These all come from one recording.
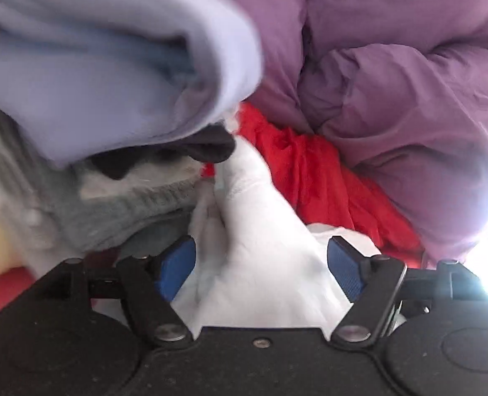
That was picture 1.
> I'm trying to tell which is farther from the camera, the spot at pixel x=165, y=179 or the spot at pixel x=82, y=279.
spot at pixel x=165, y=179
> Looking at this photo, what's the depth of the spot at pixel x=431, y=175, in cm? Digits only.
35
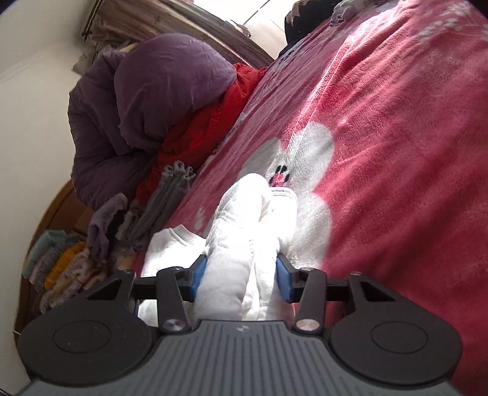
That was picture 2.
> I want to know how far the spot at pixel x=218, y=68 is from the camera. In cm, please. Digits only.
68
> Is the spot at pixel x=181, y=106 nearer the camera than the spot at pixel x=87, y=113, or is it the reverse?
spot at pixel x=181, y=106
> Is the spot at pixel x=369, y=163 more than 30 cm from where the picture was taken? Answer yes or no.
no
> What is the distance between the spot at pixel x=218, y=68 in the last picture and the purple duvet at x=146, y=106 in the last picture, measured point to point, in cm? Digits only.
28
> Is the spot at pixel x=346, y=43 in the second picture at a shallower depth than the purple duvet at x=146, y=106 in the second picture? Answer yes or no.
yes
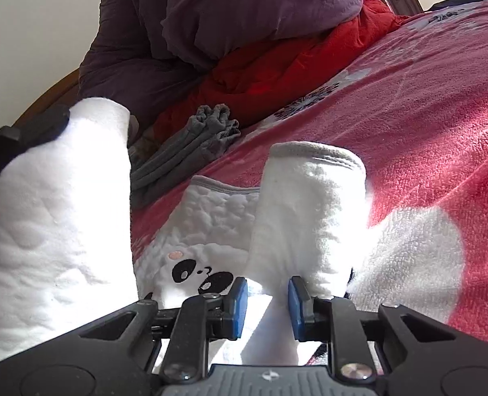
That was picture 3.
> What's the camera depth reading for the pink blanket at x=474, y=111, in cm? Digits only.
17
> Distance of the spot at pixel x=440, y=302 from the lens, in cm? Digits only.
10
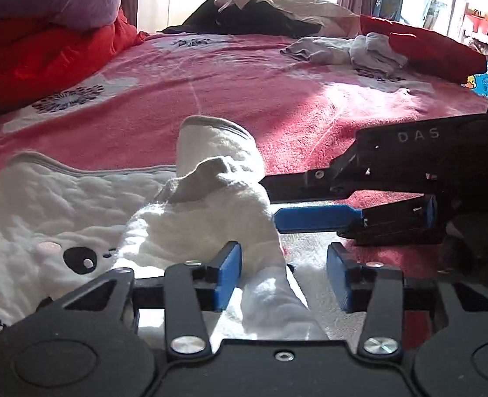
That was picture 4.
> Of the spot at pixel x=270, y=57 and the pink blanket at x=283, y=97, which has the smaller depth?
pink blanket at x=283, y=97
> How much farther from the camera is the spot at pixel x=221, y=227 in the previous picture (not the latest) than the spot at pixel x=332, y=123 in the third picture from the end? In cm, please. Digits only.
5
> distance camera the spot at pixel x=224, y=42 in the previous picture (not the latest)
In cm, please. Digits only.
55
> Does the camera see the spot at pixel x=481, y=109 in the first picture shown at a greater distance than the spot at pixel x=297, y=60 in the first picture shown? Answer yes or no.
no
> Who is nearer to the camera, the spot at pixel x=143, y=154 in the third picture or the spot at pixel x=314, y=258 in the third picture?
spot at pixel x=314, y=258 in the third picture
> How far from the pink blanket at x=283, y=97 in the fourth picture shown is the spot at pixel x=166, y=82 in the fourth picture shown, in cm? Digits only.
18
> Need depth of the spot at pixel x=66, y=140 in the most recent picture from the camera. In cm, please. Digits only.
32
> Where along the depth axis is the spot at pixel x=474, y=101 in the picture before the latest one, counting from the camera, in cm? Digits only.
17
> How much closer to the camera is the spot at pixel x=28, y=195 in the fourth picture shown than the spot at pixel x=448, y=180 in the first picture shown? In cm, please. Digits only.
14
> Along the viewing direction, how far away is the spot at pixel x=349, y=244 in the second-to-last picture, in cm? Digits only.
14
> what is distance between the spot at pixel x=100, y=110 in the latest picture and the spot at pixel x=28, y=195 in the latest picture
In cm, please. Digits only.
20
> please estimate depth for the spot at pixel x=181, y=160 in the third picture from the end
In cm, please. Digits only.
63
